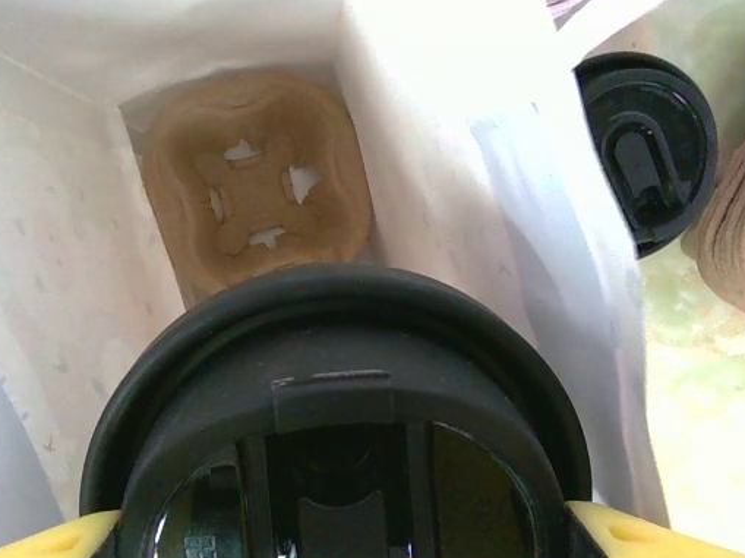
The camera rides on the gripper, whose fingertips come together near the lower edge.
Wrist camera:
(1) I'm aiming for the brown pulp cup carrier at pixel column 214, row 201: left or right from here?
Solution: Left
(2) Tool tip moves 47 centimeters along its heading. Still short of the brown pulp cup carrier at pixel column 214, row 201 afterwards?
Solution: No
